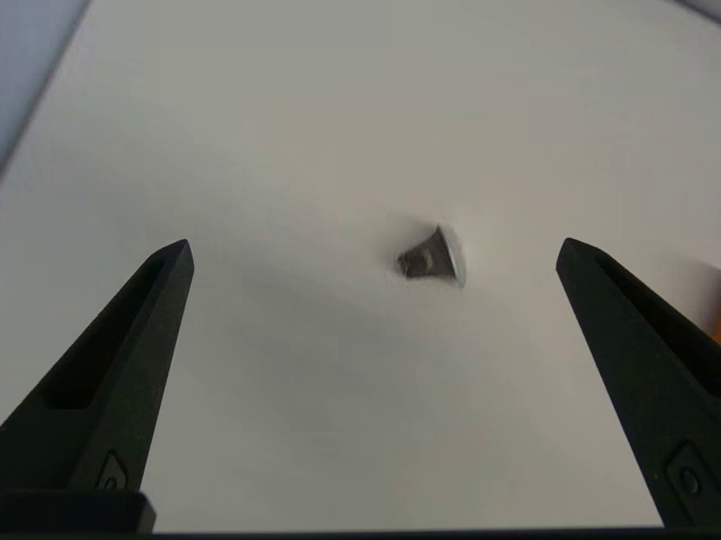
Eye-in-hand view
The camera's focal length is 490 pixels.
Input: Does the camera see the coffee capsule at pixel 432,258 at a greater distance than the spot at 137,445? True or false?
Output: True
Input: Does the camera see the spot at 15,474 at a greater distance than the spot at 432,439? True or false?
Output: False
Input: What depth would a depth sensor at the camera report for the spot at 650,60?
Output: Around 261 millimetres
Input: The spot at 326,425 is how far from the camera?
Output: Around 257 millimetres
Input: How distant is the coffee capsule at pixel 432,258 from the spot at 438,76?
Output: Around 100 millimetres
Input: Depth estimate for the spot at 438,76, please.
Output: Around 259 millimetres
Input: Guess how far the spot at 248,290 is from the lens.
Output: Around 257 millimetres
